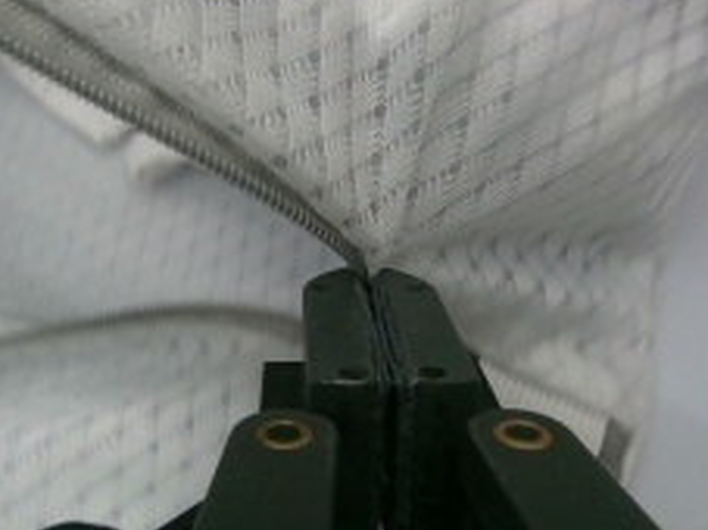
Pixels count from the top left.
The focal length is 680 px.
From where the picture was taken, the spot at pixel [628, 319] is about 12.4 centimetres away.
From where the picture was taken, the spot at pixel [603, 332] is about 12.1 centimetres away.
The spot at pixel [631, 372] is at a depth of 11.8 centimetres.
